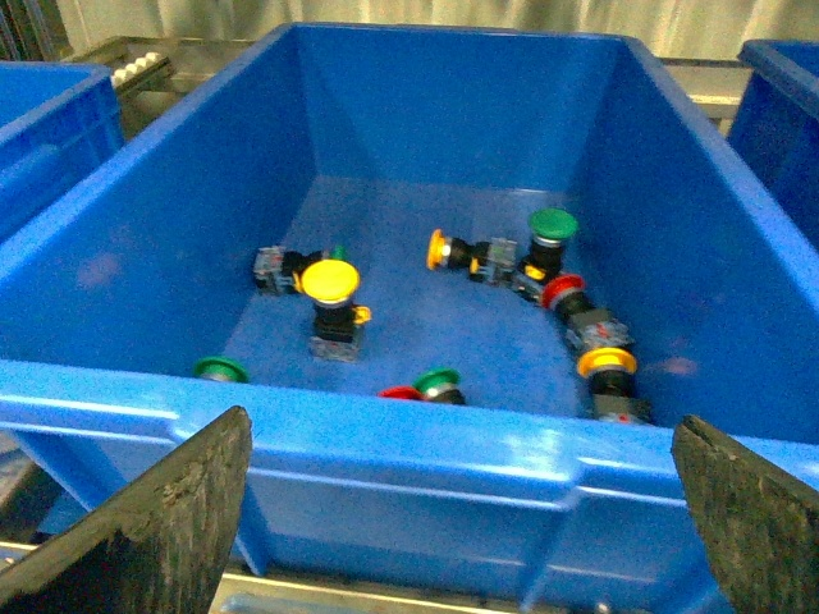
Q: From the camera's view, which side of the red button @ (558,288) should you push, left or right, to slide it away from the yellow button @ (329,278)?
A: left
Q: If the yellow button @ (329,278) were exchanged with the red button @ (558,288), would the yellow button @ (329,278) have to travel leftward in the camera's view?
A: no
